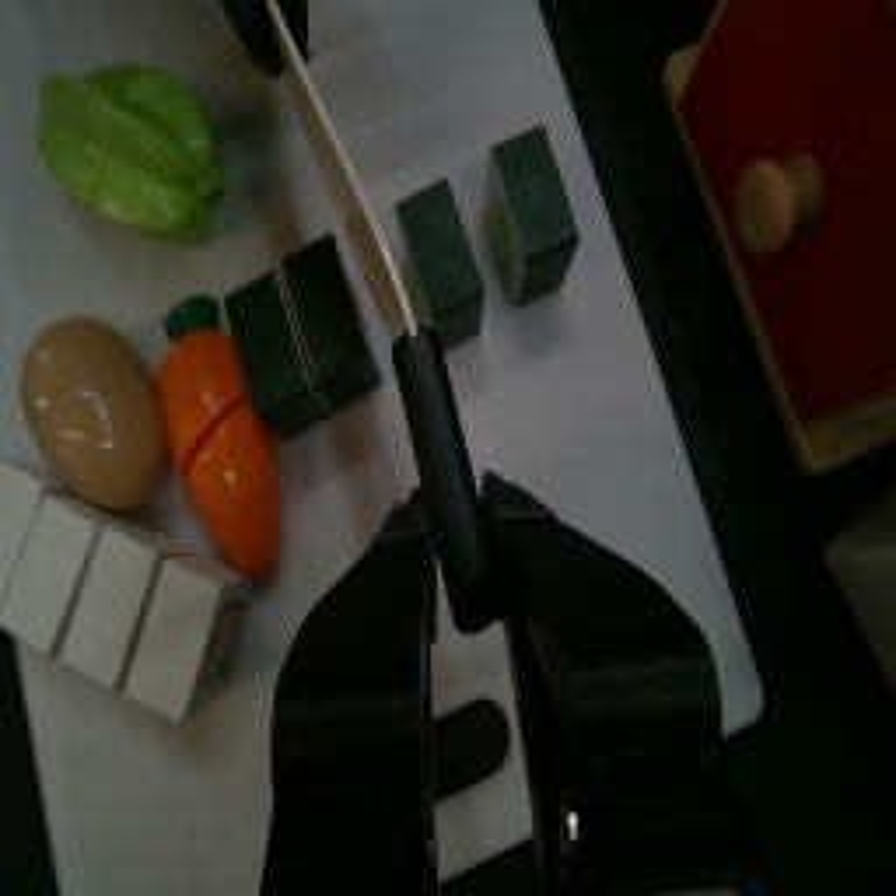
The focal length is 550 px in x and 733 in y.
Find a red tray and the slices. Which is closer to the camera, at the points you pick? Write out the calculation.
Red tray: at (813, 176), depth: about 19.0 cm
Slices: at (439, 257), depth: about 21.0 cm
Comparison: 19.0 < 21.0
Closer to the camera: red tray
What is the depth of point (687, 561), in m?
0.234
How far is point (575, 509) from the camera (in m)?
0.238
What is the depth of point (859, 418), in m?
0.225
